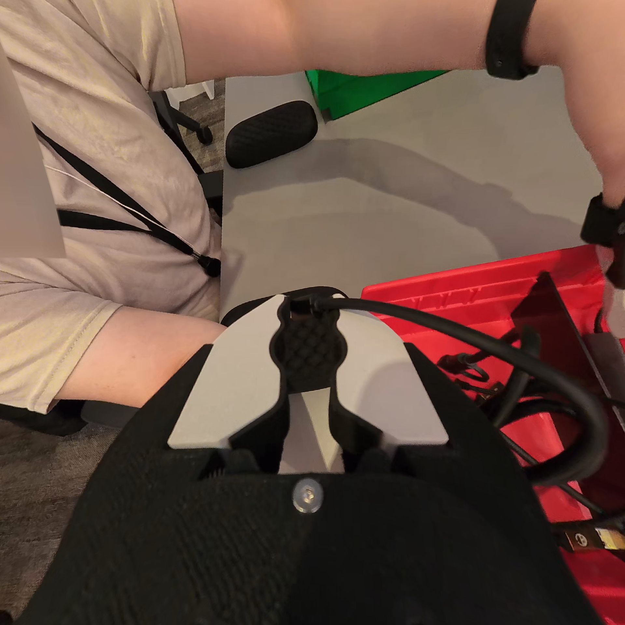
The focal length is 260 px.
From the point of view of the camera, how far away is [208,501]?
0.162ft

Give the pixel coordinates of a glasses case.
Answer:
(270,135)

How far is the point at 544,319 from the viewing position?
21.1 cm

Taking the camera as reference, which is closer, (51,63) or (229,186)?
(51,63)

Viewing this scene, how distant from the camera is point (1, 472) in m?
1.221

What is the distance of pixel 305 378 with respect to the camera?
28.8 centimetres

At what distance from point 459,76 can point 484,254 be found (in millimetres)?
354

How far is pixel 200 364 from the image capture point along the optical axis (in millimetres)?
86

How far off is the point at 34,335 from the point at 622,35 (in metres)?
0.392

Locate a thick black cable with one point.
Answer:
[473,341]

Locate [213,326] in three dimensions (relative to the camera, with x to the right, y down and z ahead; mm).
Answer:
(-108, 15, 286)

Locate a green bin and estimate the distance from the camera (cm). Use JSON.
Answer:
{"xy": [354, 91], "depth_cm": 44.5}

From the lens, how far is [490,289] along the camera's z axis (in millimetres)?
222

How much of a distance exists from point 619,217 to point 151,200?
1.402 feet

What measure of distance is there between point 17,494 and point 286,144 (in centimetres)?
180.0

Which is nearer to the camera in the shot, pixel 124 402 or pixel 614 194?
pixel 614 194

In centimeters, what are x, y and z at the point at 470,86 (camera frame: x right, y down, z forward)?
(25.4, -36.5, 42.2)

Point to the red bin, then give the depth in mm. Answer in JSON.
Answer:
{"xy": [423, 297], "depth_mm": 227}

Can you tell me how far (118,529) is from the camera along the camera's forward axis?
4.9cm

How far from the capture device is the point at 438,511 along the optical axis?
4.8cm

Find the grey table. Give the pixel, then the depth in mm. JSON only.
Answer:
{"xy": [405, 202], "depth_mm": 367}

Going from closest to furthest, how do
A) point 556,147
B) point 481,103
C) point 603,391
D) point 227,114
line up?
point 603,391 → point 556,147 → point 481,103 → point 227,114
